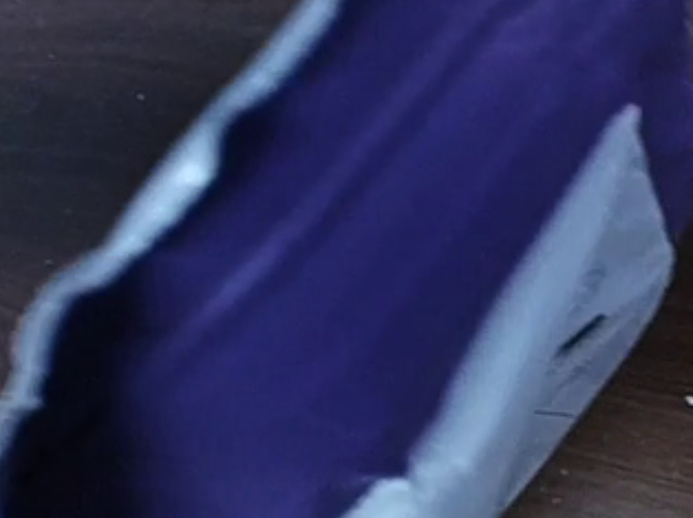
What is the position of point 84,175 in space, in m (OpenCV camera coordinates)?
(-0.177, -0.055, 0.485)

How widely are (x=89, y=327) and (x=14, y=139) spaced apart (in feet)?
1.73

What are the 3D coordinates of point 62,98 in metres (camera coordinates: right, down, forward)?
(-0.211, -0.116, 0.520)

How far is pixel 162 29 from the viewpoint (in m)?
0.49

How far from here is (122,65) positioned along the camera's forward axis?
1.635 ft

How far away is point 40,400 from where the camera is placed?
72 millimetres

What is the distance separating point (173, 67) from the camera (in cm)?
47.2

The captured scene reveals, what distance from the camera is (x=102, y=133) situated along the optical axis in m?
0.49

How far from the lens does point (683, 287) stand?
11.67 inches

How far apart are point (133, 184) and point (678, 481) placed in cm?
35.3

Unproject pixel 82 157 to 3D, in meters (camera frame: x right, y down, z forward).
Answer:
(-0.182, -0.068, 0.491)

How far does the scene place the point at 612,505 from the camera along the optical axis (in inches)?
11.31

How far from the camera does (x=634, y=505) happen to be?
28.3 centimetres

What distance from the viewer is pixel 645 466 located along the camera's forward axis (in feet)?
0.94
